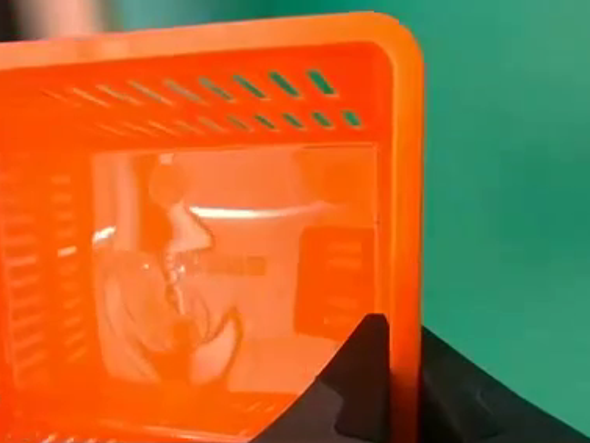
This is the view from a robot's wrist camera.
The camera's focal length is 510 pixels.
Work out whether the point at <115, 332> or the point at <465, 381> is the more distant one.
The point at <115, 332>.
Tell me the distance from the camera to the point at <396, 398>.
7.5 centimeters.
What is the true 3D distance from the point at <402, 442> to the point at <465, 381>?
1.6 centimeters.
